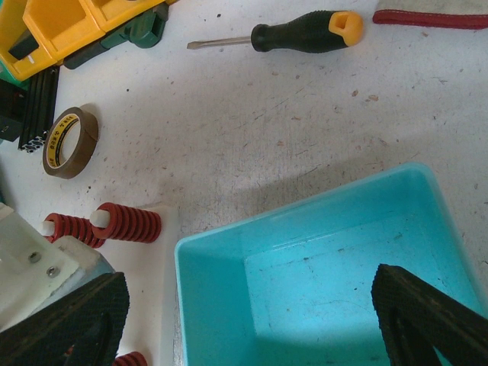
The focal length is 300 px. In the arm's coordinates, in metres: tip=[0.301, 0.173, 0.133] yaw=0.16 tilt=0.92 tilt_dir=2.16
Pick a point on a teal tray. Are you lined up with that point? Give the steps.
Teal tray: pixel (328, 274)
Going straight down, the gripper lands at: (335, 285)
Error right in the image ≈ -0.005 m
Error up in the image ≈ 0.007 m
Image right, in the arm's axes = (cos(yaw), sin(yaw)) = (cos(0.16), sin(0.16)) = (0.987, 0.159)
Image up, in the arm's axes = (-sin(yaw), cos(yaw)) = (-0.159, 0.987)
Move = error right * image right + error up * image up = -0.005 * (0.987, 0.159) + 0.007 * (-0.159, 0.987) = (-0.006, 0.006) m
New position = tip + move = (0.301, 0.173) + (-0.006, 0.006) = (0.295, 0.179) m
Distance to move = sqrt((-0.006)^2 + 0.006^2) = 0.008 m
Lined up (within 0.02 m)? 0.008 < 0.02, so yes
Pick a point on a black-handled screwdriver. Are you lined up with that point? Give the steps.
Black-handled screwdriver: pixel (305, 30)
Going straight down, the gripper lands at: (335, 285)
Error right in the image ≈ 0.003 m
Error up in the image ≈ 0.192 m
Image right, in the arm's axes = (cos(yaw), sin(yaw)) = (cos(0.16), sin(0.16)) = (0.987, 0.159)
Image up, in the arm's axes = (-sin(yaw), cos(yaw)) = (-0.159, 0.987)
Move = error right * image right + error up * image up = 0.003 * (0.987, 0.159) + 0.192 * (-0.159, 0.987) = (-0.028, 0.190) m
New position = tip + move = (0.301, 0.173) + (-0.028, 0.190) = (0.273, 0.363) m
Distance to move = sqrt((-0.028)^2 + 0.190^2) = 0.192 m
Lined up (within 0.02 m)? 0.192 >= 0.02, so no
